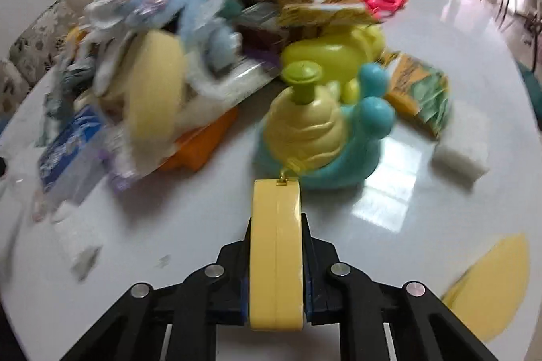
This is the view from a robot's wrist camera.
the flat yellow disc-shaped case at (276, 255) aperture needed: 0.7 inches
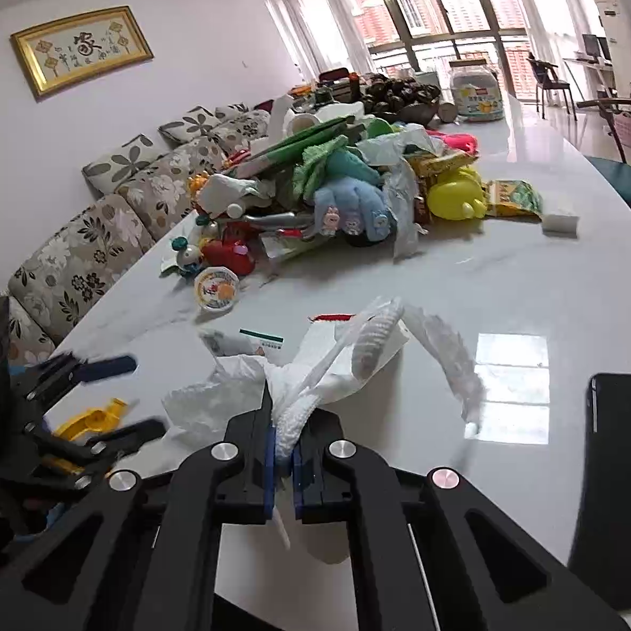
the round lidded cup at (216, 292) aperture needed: 1.8 inches
